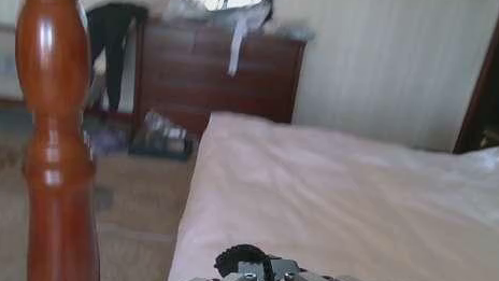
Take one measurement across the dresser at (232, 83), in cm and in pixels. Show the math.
Real size ~ 113.5 cm
Endpoints: (138, 69), (295, 93)
Size in the image = sqrt((295 - 138)**2 + (93 - 69)**2) = 159 px
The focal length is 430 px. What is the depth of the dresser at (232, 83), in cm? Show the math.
Distance from the camera = focal length * real size / size in the image = 430 * 113.5 / 159 = 306.9 cm
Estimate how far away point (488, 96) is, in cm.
347.9
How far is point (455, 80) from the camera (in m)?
3.547
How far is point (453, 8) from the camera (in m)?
3.338
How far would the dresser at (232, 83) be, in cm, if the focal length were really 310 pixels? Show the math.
Distance from the camera = focal length * real size / size in the image = 310 * 113.5 / 159 = 221.3 cm
